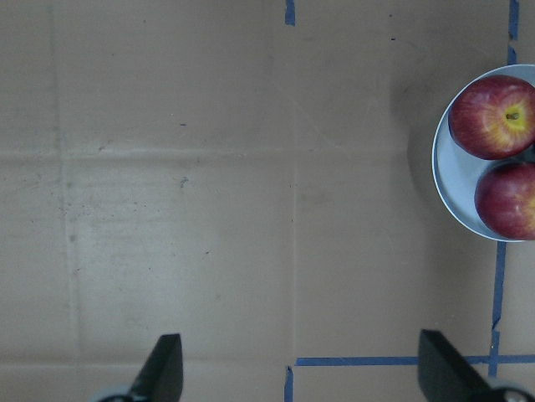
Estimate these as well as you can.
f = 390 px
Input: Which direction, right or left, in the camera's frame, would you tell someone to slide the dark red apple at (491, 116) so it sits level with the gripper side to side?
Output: left
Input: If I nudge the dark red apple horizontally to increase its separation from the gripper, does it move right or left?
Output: right
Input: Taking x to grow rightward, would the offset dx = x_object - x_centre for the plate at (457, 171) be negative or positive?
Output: positive
